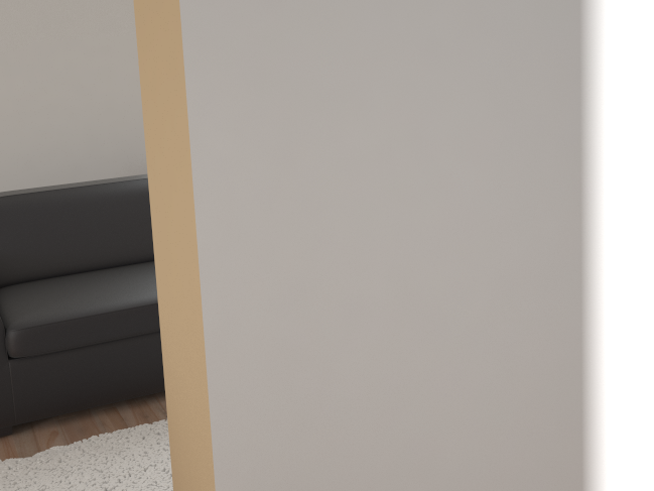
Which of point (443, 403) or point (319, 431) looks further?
point (443, 403)

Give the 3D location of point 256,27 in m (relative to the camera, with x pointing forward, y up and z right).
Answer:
(1.22, 0.30, -0.10)

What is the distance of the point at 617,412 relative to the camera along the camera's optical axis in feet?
5.50

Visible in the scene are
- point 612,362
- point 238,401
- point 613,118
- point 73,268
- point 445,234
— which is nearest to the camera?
point 238,401

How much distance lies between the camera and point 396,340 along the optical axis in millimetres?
1428

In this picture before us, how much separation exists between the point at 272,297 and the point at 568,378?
607mm

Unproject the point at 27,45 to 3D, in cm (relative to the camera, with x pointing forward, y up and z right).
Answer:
(482, 110, -166)

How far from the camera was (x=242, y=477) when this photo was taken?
1.36m

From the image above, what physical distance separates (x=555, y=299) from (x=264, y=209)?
22.8 inches

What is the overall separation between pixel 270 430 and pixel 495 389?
1.35ft

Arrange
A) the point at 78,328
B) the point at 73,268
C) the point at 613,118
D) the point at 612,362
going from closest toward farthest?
1. the point at 613,118
2. the point at 612,362
3. the point at 78,328
4. the point at 73,268

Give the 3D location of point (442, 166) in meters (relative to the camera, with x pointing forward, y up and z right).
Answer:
(1.40, 0.12, 0.18)

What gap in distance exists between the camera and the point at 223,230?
1.26m

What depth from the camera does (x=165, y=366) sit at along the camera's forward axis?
1.52 meters

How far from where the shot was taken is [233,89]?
122cm

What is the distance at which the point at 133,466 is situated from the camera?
10.8 ft

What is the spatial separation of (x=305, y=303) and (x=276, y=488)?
0.29 meters

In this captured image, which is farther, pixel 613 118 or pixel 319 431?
pixel 613 118

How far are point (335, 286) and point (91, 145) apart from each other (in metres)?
4.03

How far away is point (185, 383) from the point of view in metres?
1.41

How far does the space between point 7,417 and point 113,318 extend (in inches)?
21.8

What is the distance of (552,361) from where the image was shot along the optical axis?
62.3 inches

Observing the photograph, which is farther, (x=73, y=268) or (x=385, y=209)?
(x=73, y=268)
